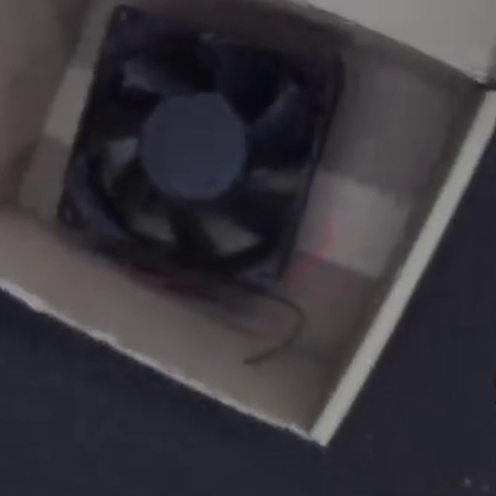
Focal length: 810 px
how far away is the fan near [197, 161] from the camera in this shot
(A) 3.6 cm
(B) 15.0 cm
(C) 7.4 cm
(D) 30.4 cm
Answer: D
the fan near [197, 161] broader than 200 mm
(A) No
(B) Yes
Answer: A
